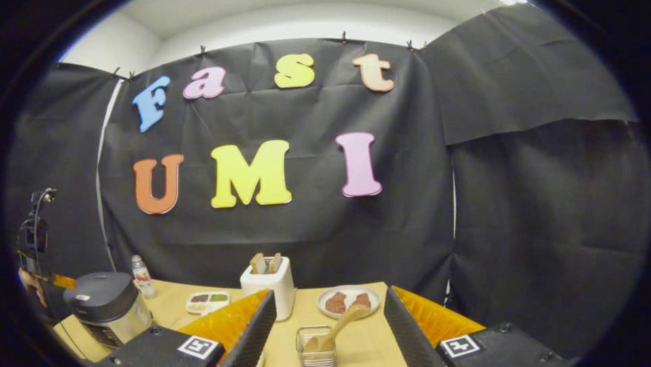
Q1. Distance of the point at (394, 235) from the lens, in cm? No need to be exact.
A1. 89cm, roughly.

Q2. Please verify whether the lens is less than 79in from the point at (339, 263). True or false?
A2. true

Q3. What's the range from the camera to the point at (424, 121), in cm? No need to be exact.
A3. Close to 96cm.

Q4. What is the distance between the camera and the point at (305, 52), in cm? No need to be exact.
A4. Roughly 102cm from the viewpoint.

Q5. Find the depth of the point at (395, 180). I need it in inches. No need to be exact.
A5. Looks like 36in.

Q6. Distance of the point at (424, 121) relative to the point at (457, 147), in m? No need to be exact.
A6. About 0.22m apart.

